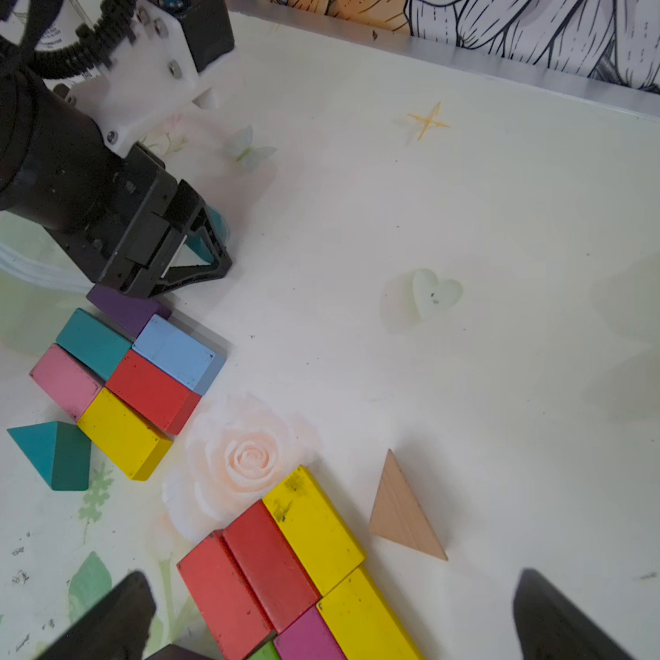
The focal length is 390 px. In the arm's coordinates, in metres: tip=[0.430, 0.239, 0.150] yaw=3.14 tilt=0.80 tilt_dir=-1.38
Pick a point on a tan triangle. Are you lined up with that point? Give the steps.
Tan triangle: pixel (397, 521)
Going straight down, the gripper lands at: (380, 540)
Offset right in the picture ≈ 0.011 m
Offset up in the picture ≈ 0.010 m
Picture right, in the arm's axes = (cos(yaw), sin(yaw)) = (cos(3.14), sin(3.14)) = (-1.000, 0.002)
Picture up, in the arm's axes = (-sin(yaw), cos(yaw)) = (-0.002, -1.000)
Move = offset right × picture right + offset up × picture up = 0.011 × (-1.000, 0.002) + 0.010 × (-0.002, -1.000) = (-0.011, -0.010) m
Target = tip + move = (0.430, 0.239) + (-0.011, -0.010) = (0.419, 0.229) m
Length of the move = √((-0.011)² + (-0.010)²) = 0.015 m
Lined up (within 0.02 m)? 0.015 < 0.02, so yes
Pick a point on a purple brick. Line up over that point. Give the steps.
Purple brick: pixel (129, 311)
Going straight down, the gripper lands at: (380, 540)
Offset right in the picture ≈ -0.172 m
Offset up in the picture ≈ 0.139 m
Picture right, in the arm's axes = (cos(yaw), sin(yaw)) = (cos(3.14), sin(3.14)) = (-1.000, 0.002)
Picture up, in the arm's axes = (-sin(yaw), cos(yaw)) = (-0.002, -1.000)
Move = offset right × picture right + offset up × picture up = -0.172 × (-1.000, 0.002) + 0.139 × (-0.002, -1.000) = (0.172, -0.139) m
Target = tip + move = (0.430, 0.239) + (0.172, -0.139) = (0.602, 0.100) m
Length of the move = √(0.172² + (-0.139)²) = 0.221 m
Lined up to begin with (within 0.02 m)? 0.221 ≥ 0.02, so no
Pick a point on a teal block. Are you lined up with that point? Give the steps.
Teal block: pixel (52, 444)
Going straight down, the gripper lands at: (380, 540)
Offset right in the picture ≈ -0.203 m
Offset up in the picture ≈ 0.051 m
Picture right, in the arm's axes = (cos(yaw), sin(yaw)) = (cos(3.14), sin(3.14)) = (-1.000, 0.002)
Picture up, in the arm's axes = (-sin(yaw), cos(yaw)) = (-0.002, -1.000)
Move = offset right × picture right + offset up × picture up = -0.203 × (-1.000, 0.002) + 0.051 × (-0.002, -1.000) = (0.203, -0.051) m
Target = tip + move = (0.430, 0.239) + (0.203, -0.051) = (0.633, 0.188) m
Length of the move = √(0.203² + (-0.051)²) = 0.209 m
Lined up (within 0.02 m)? 0.209 ≥ 0.02, so no
